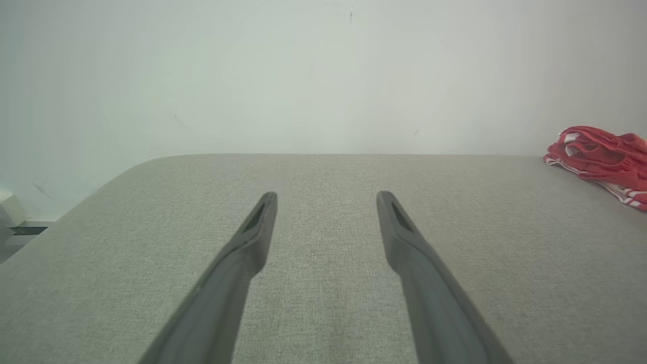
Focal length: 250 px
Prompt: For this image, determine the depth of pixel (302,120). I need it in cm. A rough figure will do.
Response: It's roughly 60 centimeters from the lens.

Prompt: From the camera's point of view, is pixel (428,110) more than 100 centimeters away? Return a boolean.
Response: false

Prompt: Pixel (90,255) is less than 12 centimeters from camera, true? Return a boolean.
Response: false

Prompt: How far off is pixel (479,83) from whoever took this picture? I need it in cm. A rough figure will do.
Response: Approximately 58 centimeters.

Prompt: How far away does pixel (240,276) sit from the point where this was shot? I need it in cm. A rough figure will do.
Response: Pixel (240,276) sits about 7 centimeters away.

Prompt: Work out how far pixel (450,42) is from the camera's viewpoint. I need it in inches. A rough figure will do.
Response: It's roughly 21 inches from the lens.

